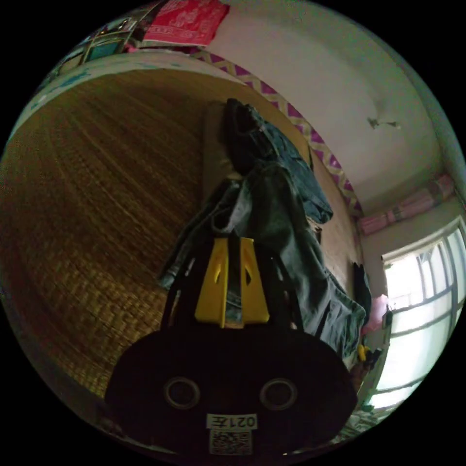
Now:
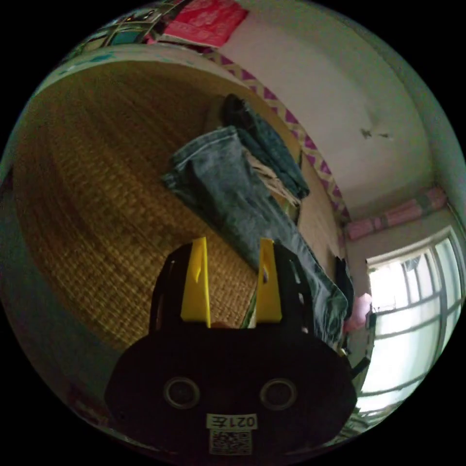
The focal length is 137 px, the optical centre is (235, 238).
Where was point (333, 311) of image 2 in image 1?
[352, 325]
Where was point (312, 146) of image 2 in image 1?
[319, 140]
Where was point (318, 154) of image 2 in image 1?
[326, 147]
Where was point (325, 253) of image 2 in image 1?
[344, 266]
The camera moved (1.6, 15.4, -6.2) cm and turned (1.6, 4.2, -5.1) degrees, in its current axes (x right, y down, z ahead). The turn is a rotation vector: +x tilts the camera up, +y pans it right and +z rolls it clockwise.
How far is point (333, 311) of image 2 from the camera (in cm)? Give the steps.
Match in image 1: (352, 325)
Lens distortion: too large to triangulate
Depth by eye ≈ 64.0 cm
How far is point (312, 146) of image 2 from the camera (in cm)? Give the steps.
Match in image 1: (319, 140)
Lens distortion: too large to triangulate
Depth by eye ≈ 151.1 cm
